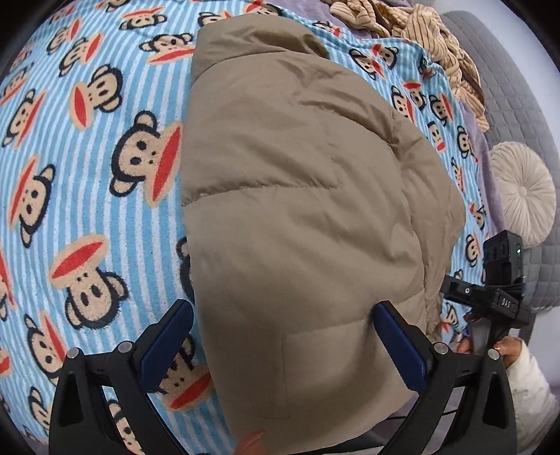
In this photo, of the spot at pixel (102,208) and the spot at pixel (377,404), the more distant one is the spot at pixel (102,208).
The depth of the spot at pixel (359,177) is eleven centimetres.
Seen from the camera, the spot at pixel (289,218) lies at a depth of ten centimetres.
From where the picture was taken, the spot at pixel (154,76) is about fifteen centimetres away.
